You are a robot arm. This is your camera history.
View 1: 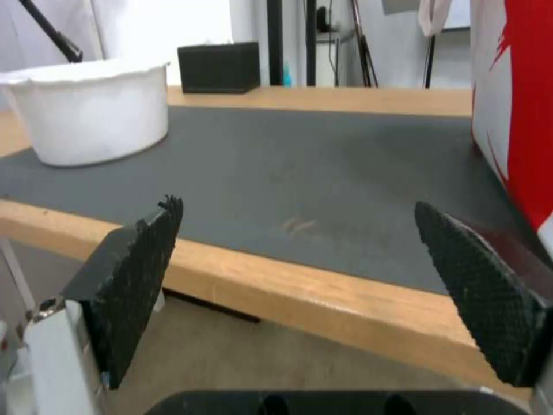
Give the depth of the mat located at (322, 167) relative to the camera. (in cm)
35.6
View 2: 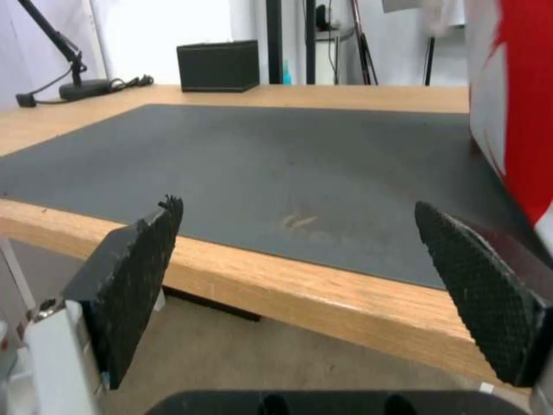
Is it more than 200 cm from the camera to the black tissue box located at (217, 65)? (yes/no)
no
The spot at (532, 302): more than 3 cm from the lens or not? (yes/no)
yes
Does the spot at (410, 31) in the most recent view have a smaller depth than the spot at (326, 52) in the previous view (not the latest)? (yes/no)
no
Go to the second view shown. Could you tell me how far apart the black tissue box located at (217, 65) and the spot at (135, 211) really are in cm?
55.1
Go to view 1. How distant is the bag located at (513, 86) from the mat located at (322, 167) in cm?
19.3
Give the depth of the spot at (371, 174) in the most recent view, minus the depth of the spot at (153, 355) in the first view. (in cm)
-80.6
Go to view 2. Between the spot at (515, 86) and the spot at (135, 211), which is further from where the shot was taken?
spot at (135, 211)
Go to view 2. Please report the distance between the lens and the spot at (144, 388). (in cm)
102.4
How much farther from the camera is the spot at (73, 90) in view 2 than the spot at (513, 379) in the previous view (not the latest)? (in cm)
75.5
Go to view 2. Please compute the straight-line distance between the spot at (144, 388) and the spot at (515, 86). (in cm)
119.5
